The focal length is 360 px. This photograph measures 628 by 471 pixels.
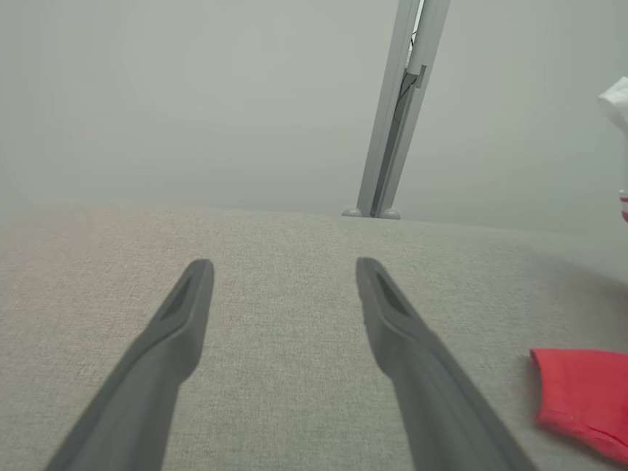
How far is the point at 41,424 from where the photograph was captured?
172mm

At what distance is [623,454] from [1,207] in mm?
948

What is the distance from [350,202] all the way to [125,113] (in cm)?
44.0

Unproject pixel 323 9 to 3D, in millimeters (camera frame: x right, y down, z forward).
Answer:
(14, -339, 527)

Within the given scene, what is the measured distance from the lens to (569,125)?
2.125 ft

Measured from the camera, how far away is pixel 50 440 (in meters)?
0.166

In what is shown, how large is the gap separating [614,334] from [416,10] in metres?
0.496

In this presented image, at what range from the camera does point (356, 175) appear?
684mm

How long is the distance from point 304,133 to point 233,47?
0.593ft

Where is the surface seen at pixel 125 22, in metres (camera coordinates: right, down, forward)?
(-0.289, -0.328, 0.517)

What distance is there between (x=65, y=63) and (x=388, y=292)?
68.6 centimetres

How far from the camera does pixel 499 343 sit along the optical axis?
10.07 inches

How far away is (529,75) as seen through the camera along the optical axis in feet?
1.969

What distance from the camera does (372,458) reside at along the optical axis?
0.181 meters

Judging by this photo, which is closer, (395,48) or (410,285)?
(410,285)

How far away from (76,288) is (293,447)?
7.62 inches

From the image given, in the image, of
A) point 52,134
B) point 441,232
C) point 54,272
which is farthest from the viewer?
point 52,134

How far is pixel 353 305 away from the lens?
0.891ft

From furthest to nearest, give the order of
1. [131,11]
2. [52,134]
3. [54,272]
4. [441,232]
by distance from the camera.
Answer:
[52,134] > [131,11] > [441,232] > [54,272]

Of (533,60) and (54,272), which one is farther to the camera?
(533,60)

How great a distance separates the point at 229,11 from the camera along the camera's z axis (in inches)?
20.46

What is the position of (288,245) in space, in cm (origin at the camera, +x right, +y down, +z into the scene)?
(-2.4, 1.0, 33.9)

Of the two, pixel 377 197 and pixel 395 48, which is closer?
pixel 395 48
